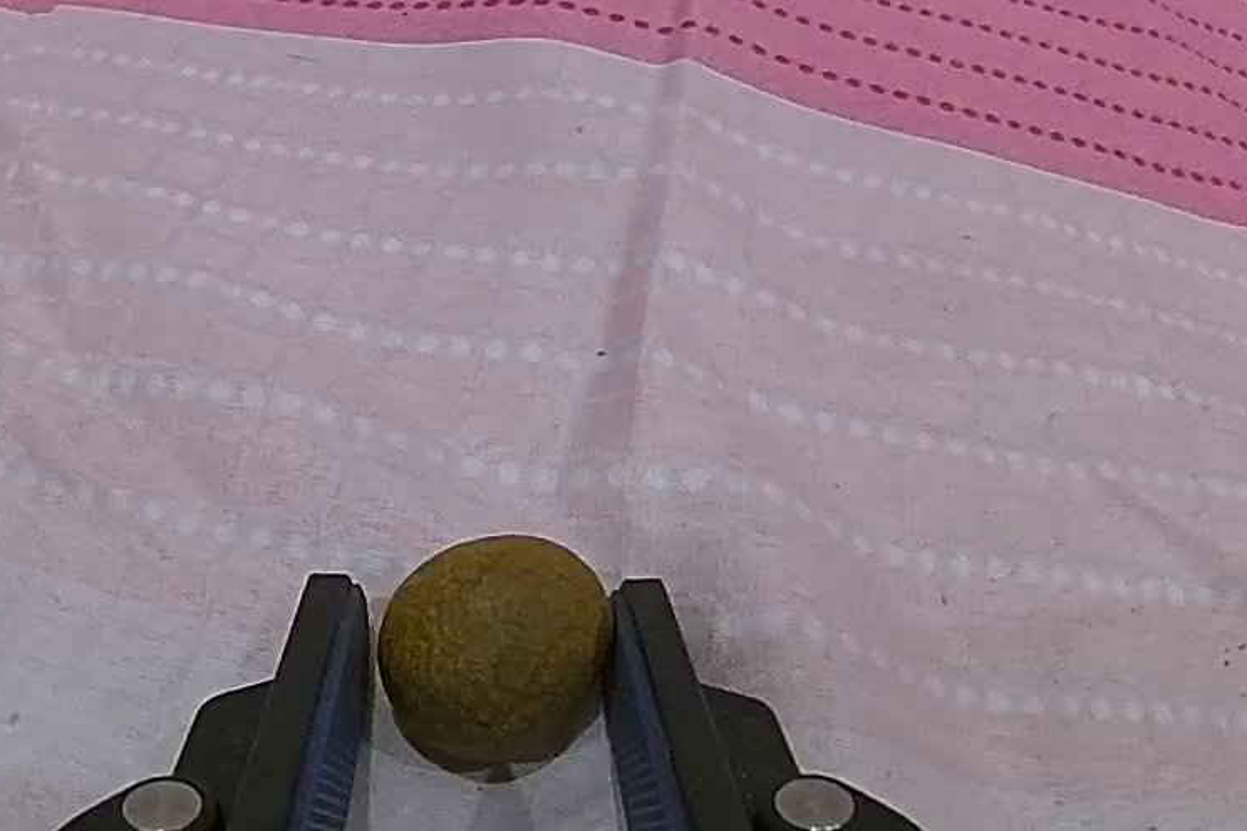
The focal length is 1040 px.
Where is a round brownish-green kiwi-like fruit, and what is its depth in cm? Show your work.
Location: (491, 642)
Opposite edges: (493, 536), (493, 768)
Size in the image = 768 - 536 = 232 px
Real size ~ 2.6 cm
Distance from the camera = focal length * real size / size in the image = 1040 * 2.6 / 232 = 11.7 cm
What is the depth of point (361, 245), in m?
0.168
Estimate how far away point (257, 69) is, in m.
0.200
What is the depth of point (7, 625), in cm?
12.4
